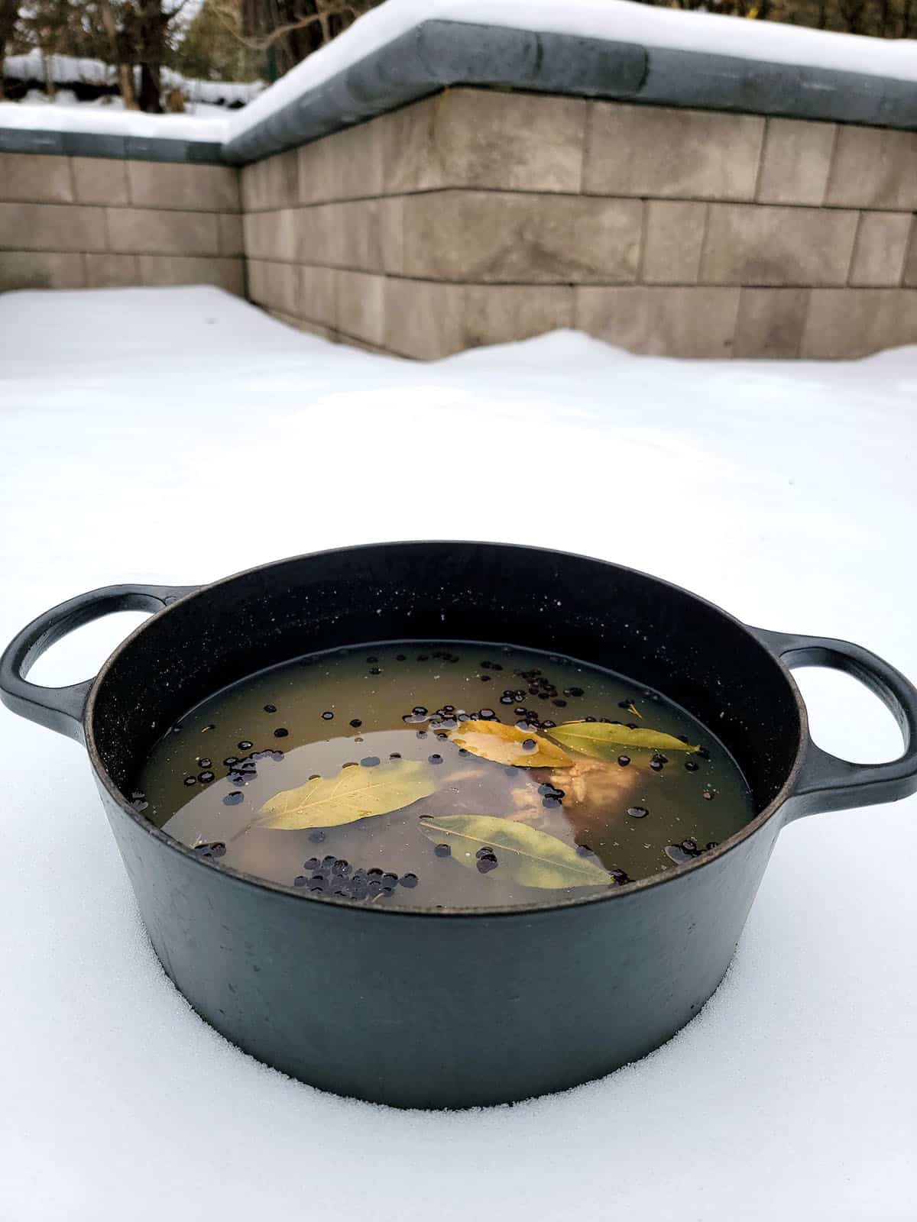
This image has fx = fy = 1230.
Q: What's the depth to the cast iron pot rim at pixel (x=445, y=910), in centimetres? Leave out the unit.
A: 43.7
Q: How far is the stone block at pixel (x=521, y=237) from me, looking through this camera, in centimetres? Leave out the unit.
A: 161.4
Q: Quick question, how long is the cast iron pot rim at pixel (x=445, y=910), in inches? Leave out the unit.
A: 10.5
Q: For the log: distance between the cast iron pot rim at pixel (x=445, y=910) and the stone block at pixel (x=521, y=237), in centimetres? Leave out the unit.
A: 132.2
